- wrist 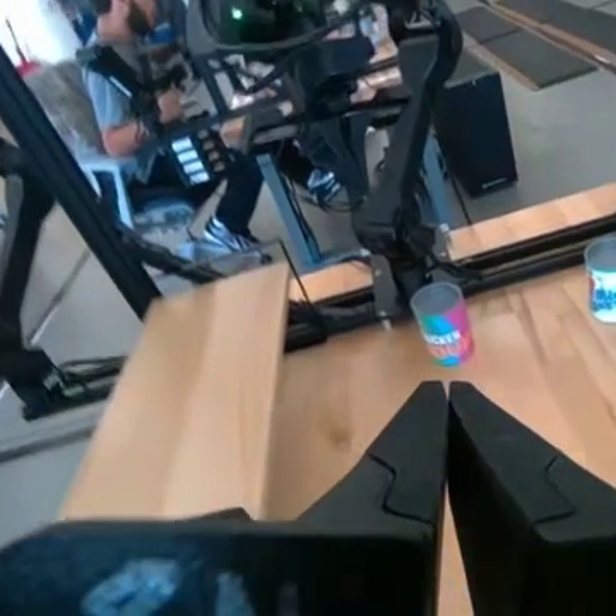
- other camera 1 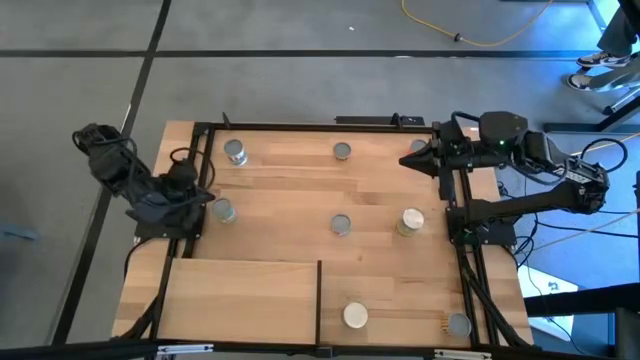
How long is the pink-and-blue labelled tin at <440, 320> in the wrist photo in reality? approx. 4.2 inches
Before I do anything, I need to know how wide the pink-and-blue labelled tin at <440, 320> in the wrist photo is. approx. 2.4 inches
